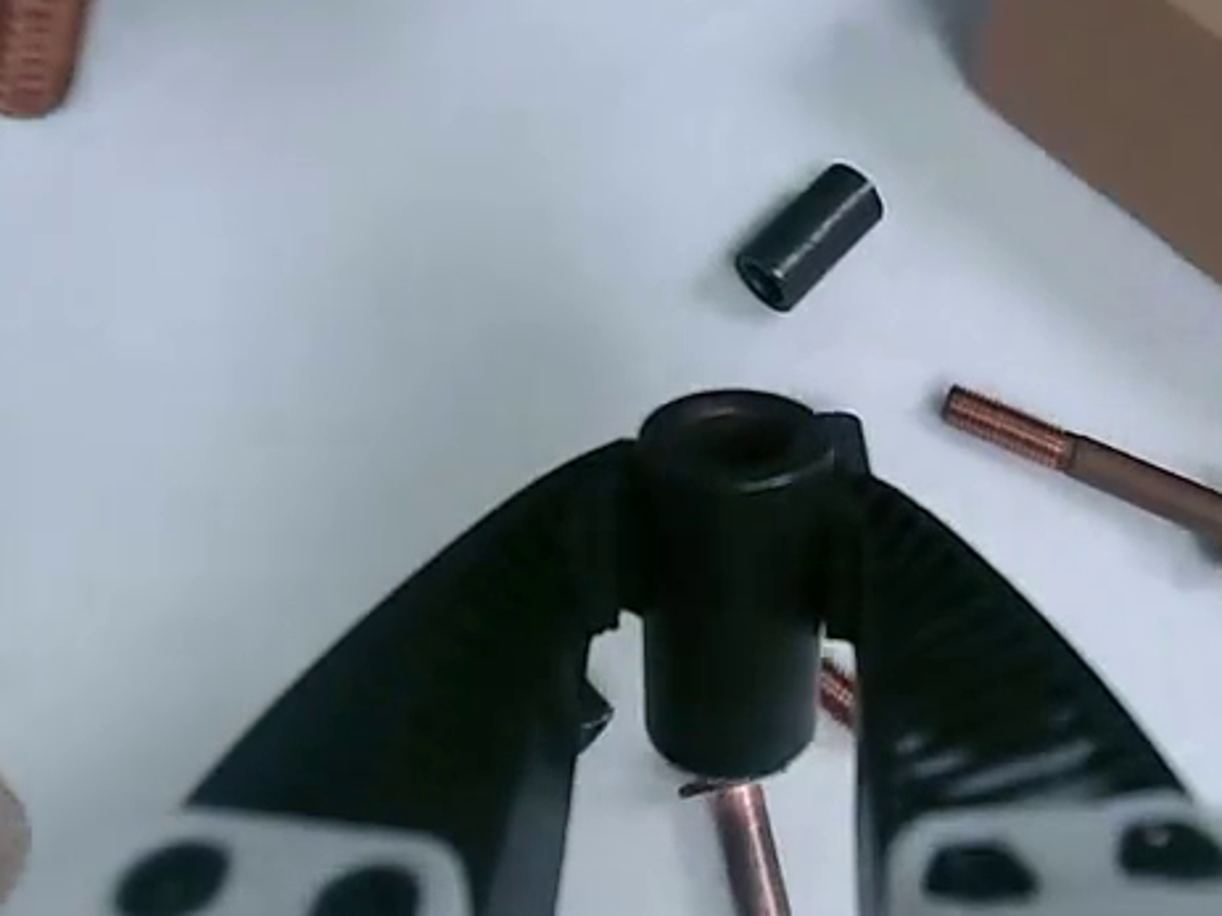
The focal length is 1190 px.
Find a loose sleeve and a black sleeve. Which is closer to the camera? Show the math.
Loose sleeve: pixel (808, 238), depth ≈ 26.5 cm
Black sleeve: pixel (737, 571), depth ≈ 12.4 cm
Depths: 12.4 < 26.5
Answer: black sleeve
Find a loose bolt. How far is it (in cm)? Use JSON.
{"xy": [1120, 481], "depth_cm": 24.7}
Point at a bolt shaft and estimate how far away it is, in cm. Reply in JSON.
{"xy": [756, 877], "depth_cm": 20.6}
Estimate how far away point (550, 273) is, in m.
0.274
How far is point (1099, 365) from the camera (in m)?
0.269
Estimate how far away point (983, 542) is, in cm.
24.8
